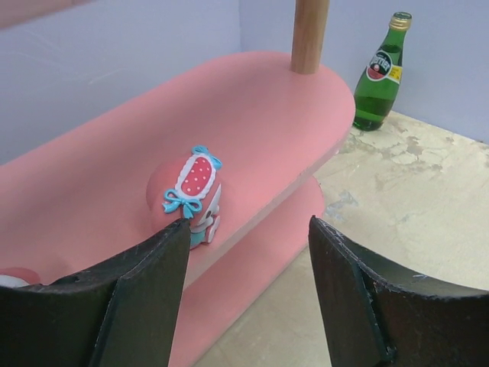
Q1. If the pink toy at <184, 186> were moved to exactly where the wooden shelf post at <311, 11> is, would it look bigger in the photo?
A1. No

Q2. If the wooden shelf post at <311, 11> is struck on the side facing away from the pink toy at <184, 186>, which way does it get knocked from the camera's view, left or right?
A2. Left

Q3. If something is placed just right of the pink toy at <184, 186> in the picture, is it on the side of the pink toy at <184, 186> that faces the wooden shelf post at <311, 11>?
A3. Yes

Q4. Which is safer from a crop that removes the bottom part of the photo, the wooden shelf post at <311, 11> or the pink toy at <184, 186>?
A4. The wooden shelf post

